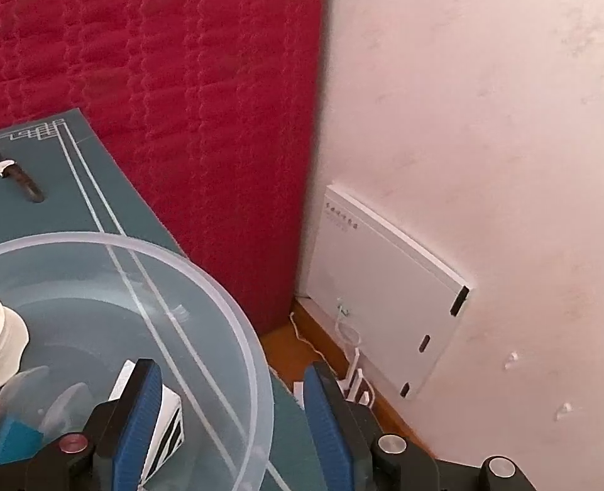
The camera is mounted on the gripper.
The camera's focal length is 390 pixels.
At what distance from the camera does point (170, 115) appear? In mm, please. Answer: Estimated at 602 mm.
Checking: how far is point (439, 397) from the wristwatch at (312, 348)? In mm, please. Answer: No wristwatch in view, so I can't say.
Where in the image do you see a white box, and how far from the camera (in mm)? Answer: (386, 283), 789 mm
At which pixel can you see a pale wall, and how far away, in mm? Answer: (543, 94), 441 mm
